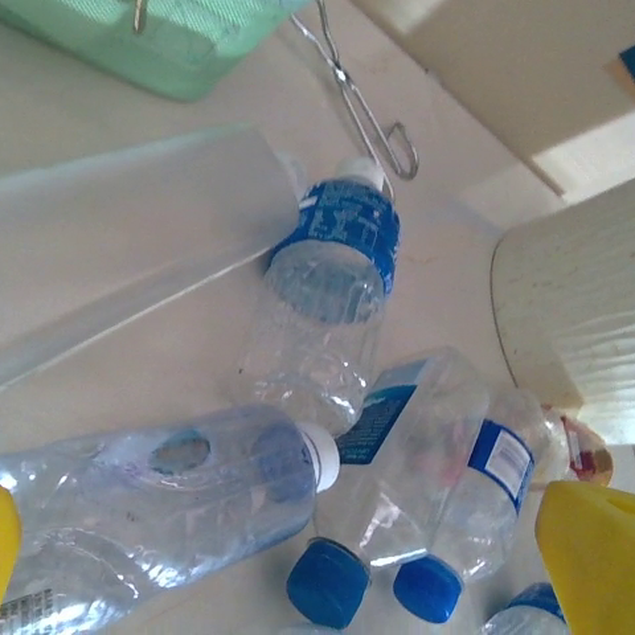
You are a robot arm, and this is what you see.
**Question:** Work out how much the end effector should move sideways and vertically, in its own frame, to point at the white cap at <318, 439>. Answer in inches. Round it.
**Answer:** Right: 1 inch; down: 3 inches.

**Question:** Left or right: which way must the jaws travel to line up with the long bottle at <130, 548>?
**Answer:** Left.

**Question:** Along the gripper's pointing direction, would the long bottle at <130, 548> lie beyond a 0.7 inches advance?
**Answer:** Yes.

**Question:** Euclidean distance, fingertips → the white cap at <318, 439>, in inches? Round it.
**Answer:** 5 inches.

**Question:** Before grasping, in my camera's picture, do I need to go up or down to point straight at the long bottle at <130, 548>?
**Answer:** Down.

